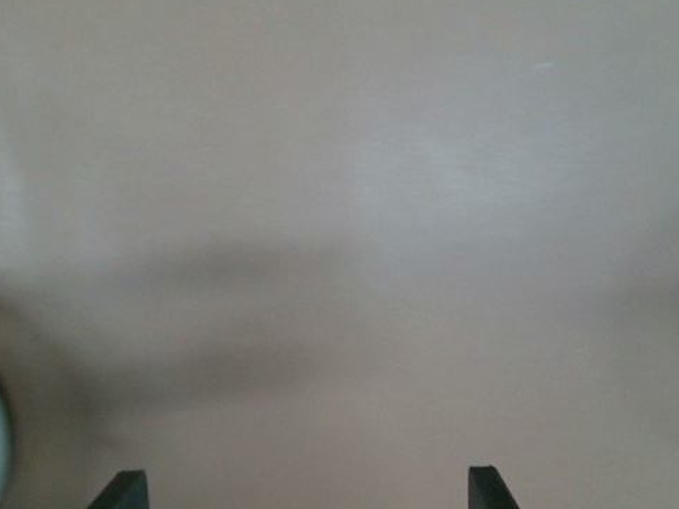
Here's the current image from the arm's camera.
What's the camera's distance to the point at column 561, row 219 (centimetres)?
46.2 cm
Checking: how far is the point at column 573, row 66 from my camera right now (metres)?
0.451 m
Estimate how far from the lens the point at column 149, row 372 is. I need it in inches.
18.5 in
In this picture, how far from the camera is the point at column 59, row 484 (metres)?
0.478 m
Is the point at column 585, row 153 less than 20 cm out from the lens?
no
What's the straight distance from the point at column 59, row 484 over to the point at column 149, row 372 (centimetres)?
13.5 cm
